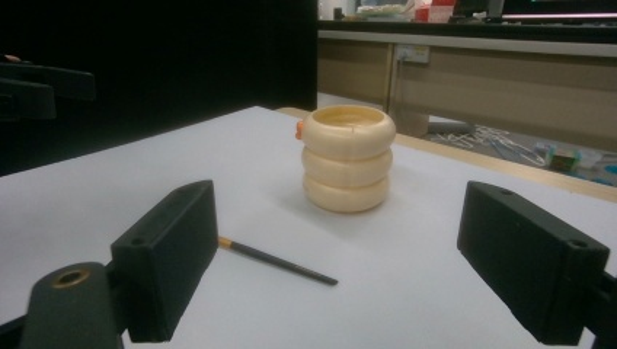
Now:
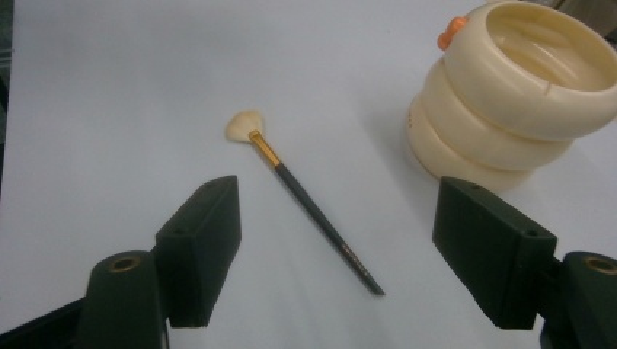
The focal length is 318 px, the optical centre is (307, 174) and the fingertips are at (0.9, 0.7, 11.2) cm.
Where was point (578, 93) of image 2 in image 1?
[368, 127]
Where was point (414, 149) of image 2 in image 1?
[315, 202]
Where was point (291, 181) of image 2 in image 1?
[243, 248]
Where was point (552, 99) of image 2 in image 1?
[358, 133]
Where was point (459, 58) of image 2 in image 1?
[309, 137]
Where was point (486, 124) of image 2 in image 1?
[340, 161]
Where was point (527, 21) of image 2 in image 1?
[337, 114]
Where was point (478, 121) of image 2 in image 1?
[335, 162]
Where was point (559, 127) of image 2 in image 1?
[372, 144]
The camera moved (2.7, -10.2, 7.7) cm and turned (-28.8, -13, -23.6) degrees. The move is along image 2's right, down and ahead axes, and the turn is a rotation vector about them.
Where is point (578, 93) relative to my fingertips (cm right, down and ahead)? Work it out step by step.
Match in image 1: (368, 127)
Lens distortion: small
Corrected for the turn = (368, 127) rotated by (28.8, 13, 23.6) degrees = (529, -16)
Shift in y = -16 - 93 = -109 px
Pixels from centre = -16 - 174 = -190 px
Depth = (focal length × move down - pixels from centre × move ahead) / shift = (318 × (-10.2) - (-190) × 7.7) / (-109) = (-3243.6 - (-1463)) / (-109) = -1780.6 / (-109) = 16.3 cm
Right of the camera = (x - centre x) × depth / focal length = (578 - 307) × 16.3 / 318 = 13.9 cm
Down from the camera = (y - centre y) × depth / focal length = (93 - 174) × 16.3 / 318 = -4.2 cm
From the fingertips = (right, down, depth) - fingertips = (13.9, -4.2, 16.3) - (0.9, 0.7, 11.2) = (13.0, -4.9, 5.1) cm
Between the fingers? no
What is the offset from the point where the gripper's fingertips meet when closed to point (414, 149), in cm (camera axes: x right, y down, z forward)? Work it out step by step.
Match in image 1: (315, 202)
Lens distortion: small
Corrected for the turn = (315, 202) rotated by (28.8, 13, 23.6) degrees = (414, 54)
Shift in y = 54 - 149 = -95 px
Pixels from centre = 54 - 174 = -120 px
Depth = (focal length × move down - pixels from centre × move ahead) / shift = (318 × (-10.2) - (-120) × 7.7) / (-95) = (-3243.6 - (-924)) / (-95) = -2319.6 / (-95) = 24.4 cm
Right of the camera = (x - centre x) × depth / focal length = (414 - 307) × 24.4 / 318 = 8.2 cm
Down from the camera = (y - centre y) × depth / focal length = (149 - 174) × 24.4 / 318 = -1.9 cm
From the fingertips = (right, down, depth) - fingertips = (8.2, -1.9, 24.4) - (0.9, 0.7, 11.2) = (7.3, -2.6, 13.2) cm
Between the fingers? no
